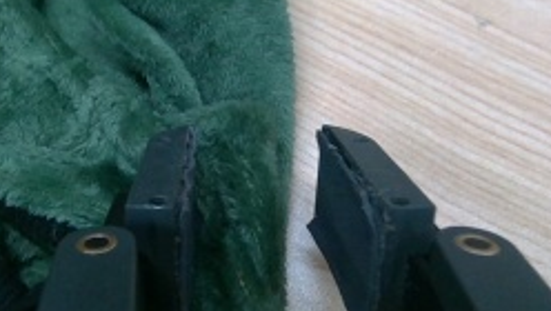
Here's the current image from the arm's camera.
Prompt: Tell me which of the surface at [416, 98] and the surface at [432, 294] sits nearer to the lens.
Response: The surface at [432, 294].

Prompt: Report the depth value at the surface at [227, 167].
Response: ~8.1 centimetres.

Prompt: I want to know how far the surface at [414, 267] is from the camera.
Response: ~7.4 centimetres.

